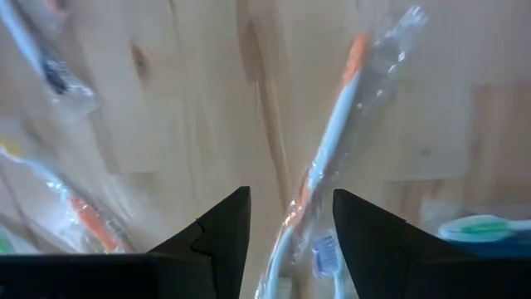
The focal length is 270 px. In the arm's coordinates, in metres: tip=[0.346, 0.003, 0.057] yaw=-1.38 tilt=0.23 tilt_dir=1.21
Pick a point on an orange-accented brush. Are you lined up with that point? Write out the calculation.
Orange-accented brush: at (332, 141)
Spot straight below the gripper: (301, 166)
Offset right in the image ≈ 0.016 m
Offset up in the image ≈ 0.016 m
Image right, in the arm's axes = (cos(yaw), sin(yaw)) = (cos(-1.38), sin(-1.38)) = (0.190, -0.982)
Image up, in the arm's axes = (-sin(yaw), cos(yaw)) = (0.982, 0.190)
Move = offset right × image right + offset up × image up = 0.016 × (0.190, -0.982) + 0.016 × (0.982, 0.190) = (0.019, -0.013) m
New position = tip + move = (0.346, 0.003) + (0.019, -0.013) = (0.365, -0.010) m
Distance to move = √(0.019² + (-0.013)²) = 0.023 m
Lined up (within 0.02 m)? 0.023 ≥ 0.02, so no
